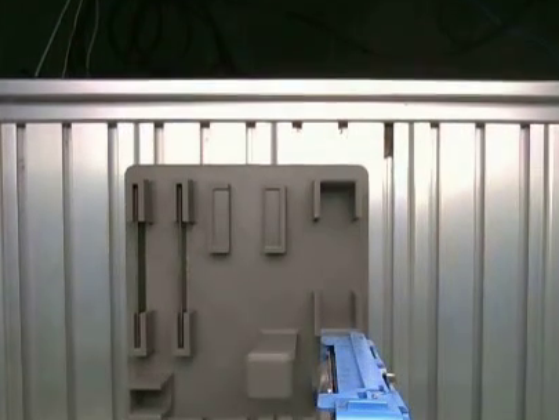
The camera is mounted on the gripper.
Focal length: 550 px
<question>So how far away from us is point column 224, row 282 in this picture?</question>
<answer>about 46.8cm</answer>
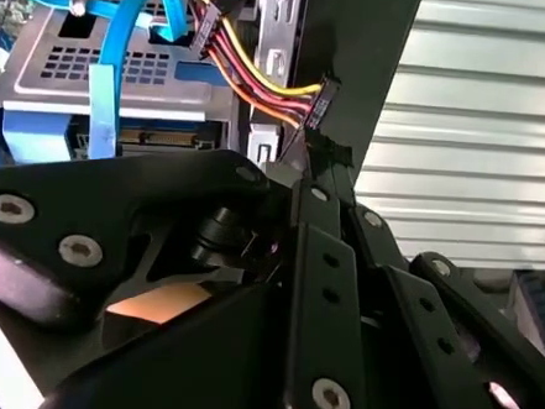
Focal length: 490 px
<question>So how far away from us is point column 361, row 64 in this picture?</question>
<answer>about 16.8cm</answer>
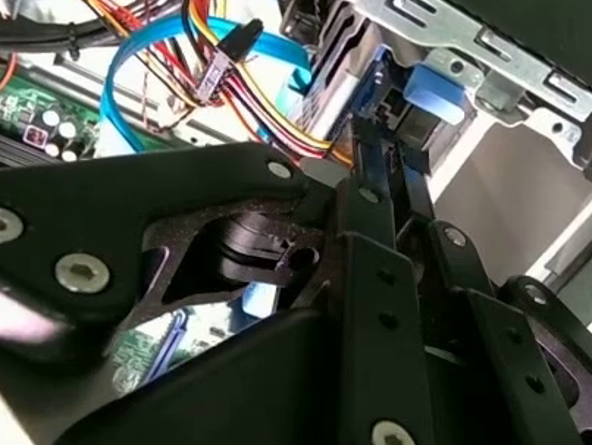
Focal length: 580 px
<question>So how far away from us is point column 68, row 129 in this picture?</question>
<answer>about 31.6cm</answer>
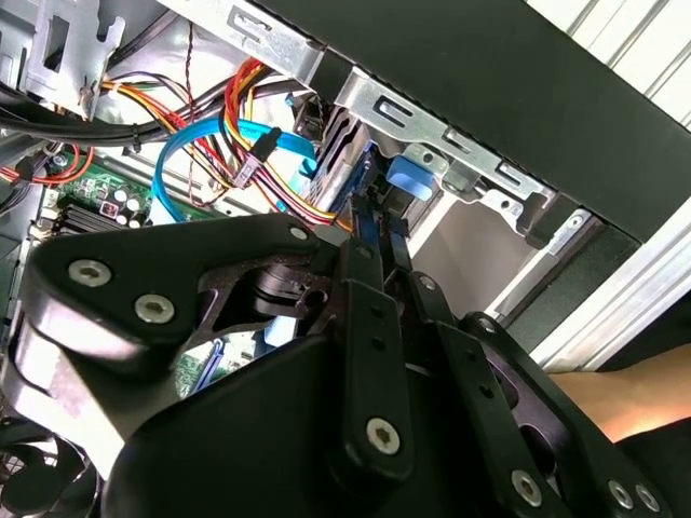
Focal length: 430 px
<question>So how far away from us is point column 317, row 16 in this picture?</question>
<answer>about 11.4cm</answer>
